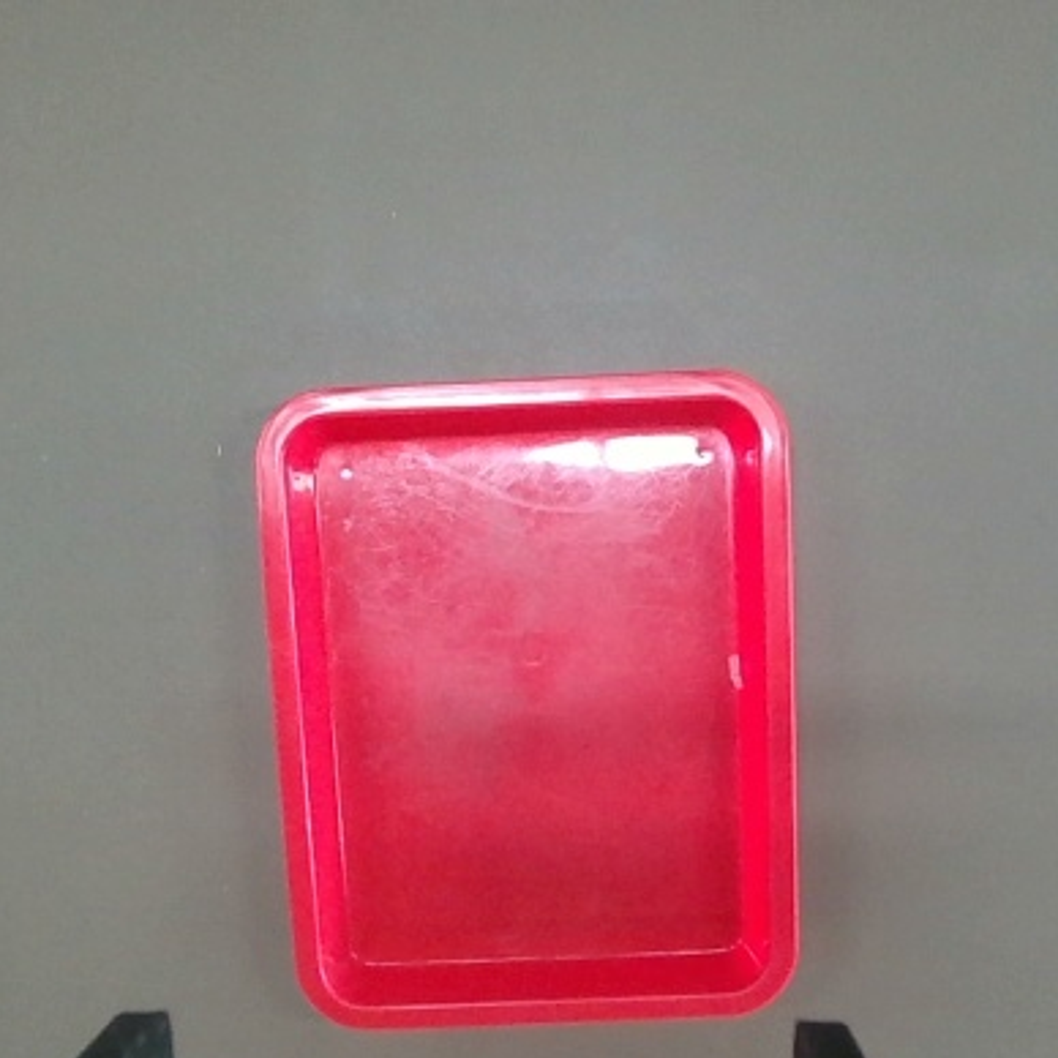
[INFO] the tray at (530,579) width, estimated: 26.4 cm
